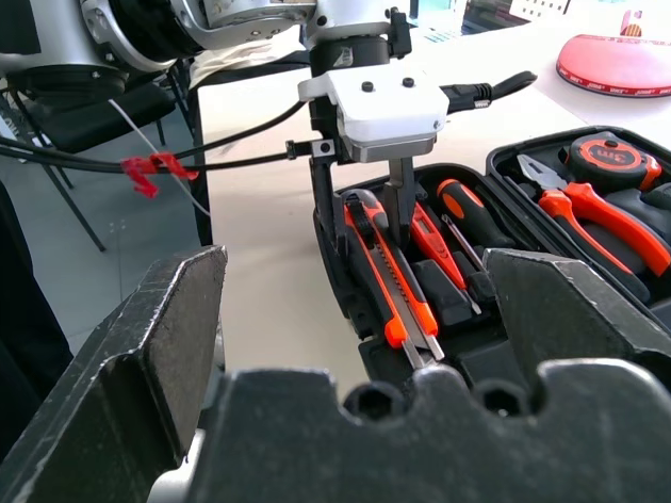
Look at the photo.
Let me know whether the point at [647, 99] is farther from the camera than 30 inches. Return a boolean. Answer: False
Let me know whether the point at [38, 99] is farther from the camera than 20 inches. Return a boolean. Answer: False
Let me know whether the point at [180, 466] is farther from the camera than 4 inches. Return a boolean. Answer: False
Let me know whether the point at [49, 12] is farther from the camera than 14 inches. Return a boolean. Answer: False
Let me know whether the point at [134, 341] is farther from the camera than 4 inches. Return a boolean. Answer: False
Let me know whether the point at [278, 312] is farther from the camera than 6.7 inches. Return a boolean. Answer: True
